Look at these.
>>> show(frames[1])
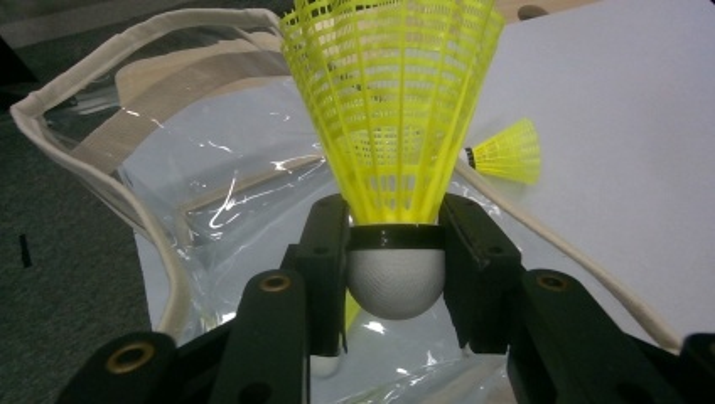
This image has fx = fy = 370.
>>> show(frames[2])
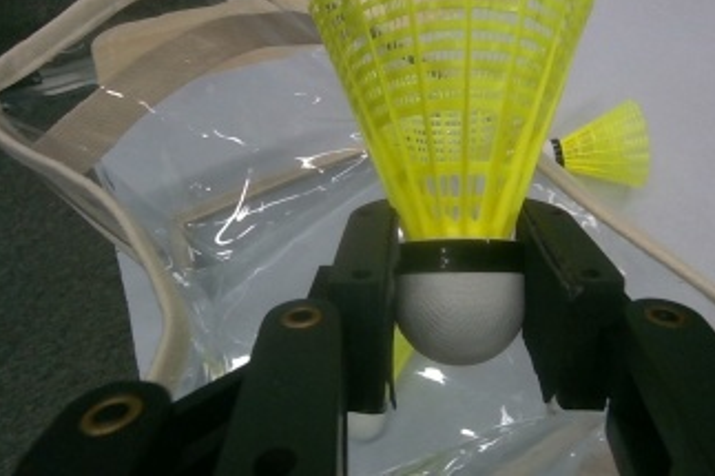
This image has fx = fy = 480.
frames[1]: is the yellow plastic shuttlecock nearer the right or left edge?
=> Right.
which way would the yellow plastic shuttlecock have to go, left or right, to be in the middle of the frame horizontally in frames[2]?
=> Left.
